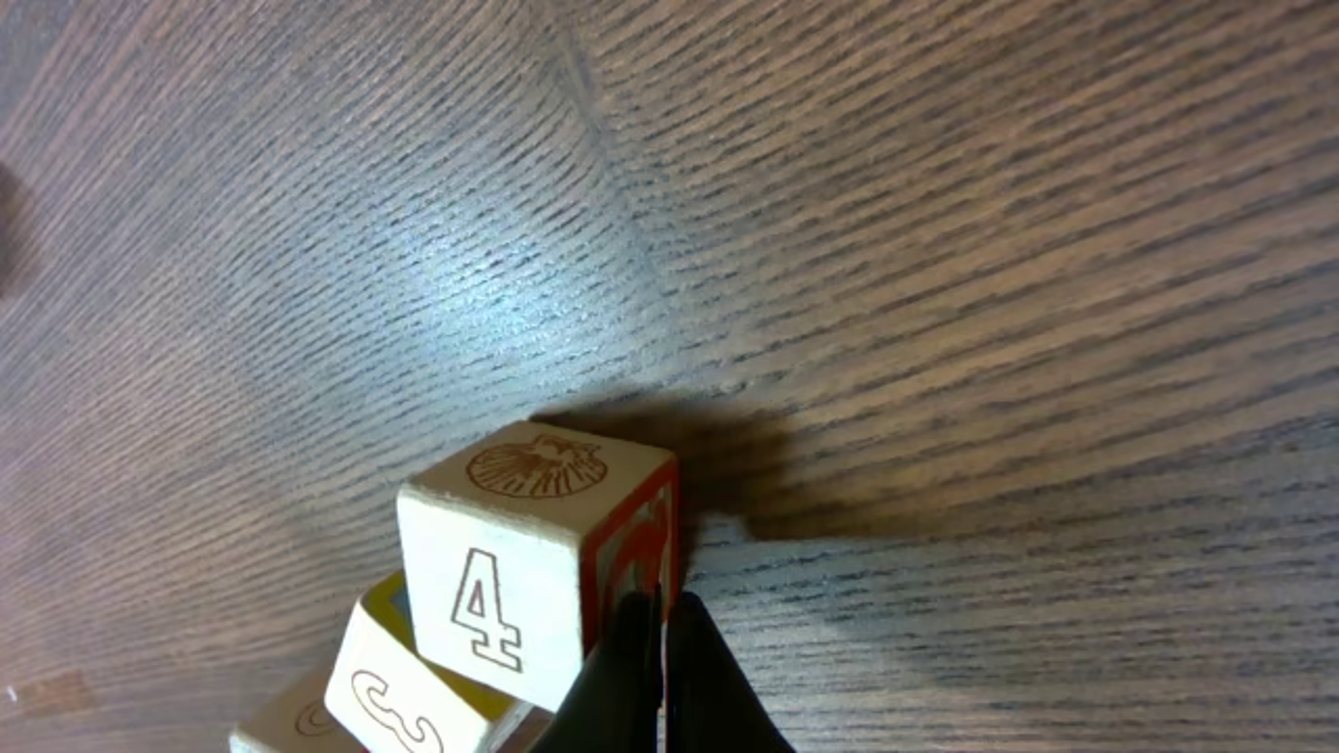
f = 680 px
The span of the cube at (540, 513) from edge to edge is 4 centimetres.
